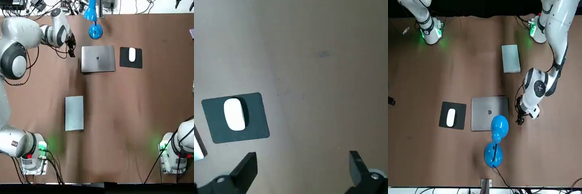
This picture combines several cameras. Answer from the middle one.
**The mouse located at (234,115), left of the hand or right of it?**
Aligning the TCP with the mouse located at (234,115) requires a shift to the left.

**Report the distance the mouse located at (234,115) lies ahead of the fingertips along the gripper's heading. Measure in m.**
The forward distance from the fingertips along the gripper's axis to the mouse located at (234,115) is 0.36 meters.

